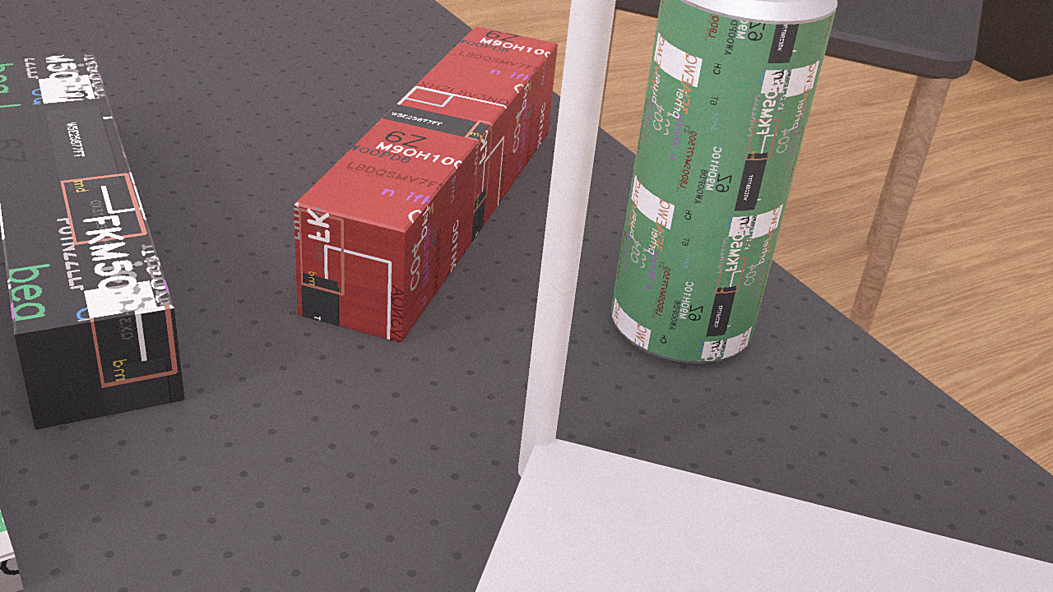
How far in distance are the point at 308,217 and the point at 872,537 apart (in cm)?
20.5

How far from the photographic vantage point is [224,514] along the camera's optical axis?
32.0 cm

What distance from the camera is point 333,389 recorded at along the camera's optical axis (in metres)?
0.37

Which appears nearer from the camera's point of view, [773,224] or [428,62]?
[773,224]

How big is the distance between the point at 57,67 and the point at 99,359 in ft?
0.60

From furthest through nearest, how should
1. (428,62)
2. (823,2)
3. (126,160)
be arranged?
1. (428,62)
2. (126,160)
3. (823,2)

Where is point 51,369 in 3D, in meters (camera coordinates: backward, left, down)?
(-0.331, 0.141, 0.022)

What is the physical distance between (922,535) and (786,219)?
1.51 metres

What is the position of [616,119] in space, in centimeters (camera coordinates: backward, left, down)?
(-203.3, -16.5, -32.2)

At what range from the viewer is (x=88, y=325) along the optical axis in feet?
1.08

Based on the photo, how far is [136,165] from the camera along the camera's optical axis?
478mm

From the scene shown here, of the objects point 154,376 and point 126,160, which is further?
point 126,160

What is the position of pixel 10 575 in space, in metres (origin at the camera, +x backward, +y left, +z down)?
(-0.288, 0.134, 0.072)

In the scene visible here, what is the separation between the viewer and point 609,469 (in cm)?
32.7

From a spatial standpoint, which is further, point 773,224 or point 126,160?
point 126,160

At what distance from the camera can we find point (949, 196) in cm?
189.9

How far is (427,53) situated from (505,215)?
17.1 centimetres

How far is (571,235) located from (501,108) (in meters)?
0.17

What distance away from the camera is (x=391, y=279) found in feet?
1.24

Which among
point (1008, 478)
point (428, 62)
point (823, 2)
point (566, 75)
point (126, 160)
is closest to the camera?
point (566, 75)

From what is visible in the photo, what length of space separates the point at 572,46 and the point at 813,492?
0.552 ft

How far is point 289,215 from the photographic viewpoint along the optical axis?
1.495 feet

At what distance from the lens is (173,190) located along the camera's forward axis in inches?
18.28
